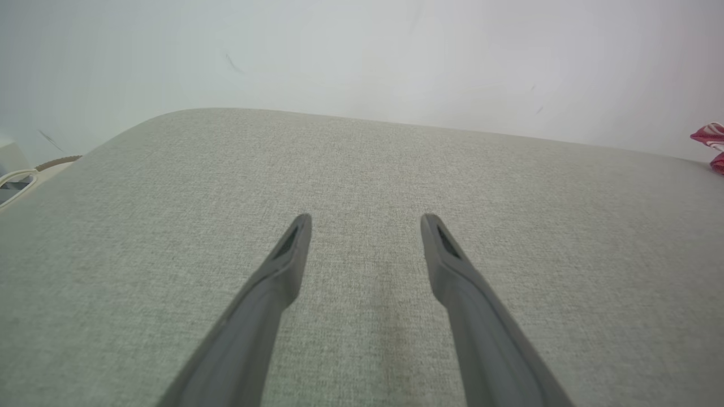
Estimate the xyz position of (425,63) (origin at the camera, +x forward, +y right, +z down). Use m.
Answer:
(0.466, 0.111, -0.227)

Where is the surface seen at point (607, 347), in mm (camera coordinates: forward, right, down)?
(127, 120, 73)

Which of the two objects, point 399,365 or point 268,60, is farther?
point 268,60

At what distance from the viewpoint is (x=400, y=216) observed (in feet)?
0.618

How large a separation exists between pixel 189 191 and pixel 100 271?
0.072 metres

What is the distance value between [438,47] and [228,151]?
1.253 feet

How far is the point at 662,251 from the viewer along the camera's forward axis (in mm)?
180

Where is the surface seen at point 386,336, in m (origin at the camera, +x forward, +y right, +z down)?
(0.126, 0.012, 0.064)

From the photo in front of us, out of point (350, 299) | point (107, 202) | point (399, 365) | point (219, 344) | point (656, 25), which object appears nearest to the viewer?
point (219, 344)

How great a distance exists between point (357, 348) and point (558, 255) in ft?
0.450

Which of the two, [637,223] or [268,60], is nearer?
[637,223]

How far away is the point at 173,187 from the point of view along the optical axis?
0.660 feet

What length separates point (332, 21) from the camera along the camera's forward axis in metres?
0.434

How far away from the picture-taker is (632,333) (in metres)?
0.132

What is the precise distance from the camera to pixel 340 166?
23.5 centimetres

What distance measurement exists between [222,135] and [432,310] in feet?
0.825

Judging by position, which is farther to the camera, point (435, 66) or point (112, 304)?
point (435, 66)

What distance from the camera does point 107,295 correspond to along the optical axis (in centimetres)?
13.3

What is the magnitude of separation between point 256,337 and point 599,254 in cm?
20.9

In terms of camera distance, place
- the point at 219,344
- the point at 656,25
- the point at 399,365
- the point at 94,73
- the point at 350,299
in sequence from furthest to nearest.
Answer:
1. the point at 94,73
2. the point at 656,25
3. the point at 350,299
4. the point at 399,365
5. the point at 219,344

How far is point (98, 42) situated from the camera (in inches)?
17.69

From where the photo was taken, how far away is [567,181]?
0.805 feet

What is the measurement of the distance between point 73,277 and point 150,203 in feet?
0.202
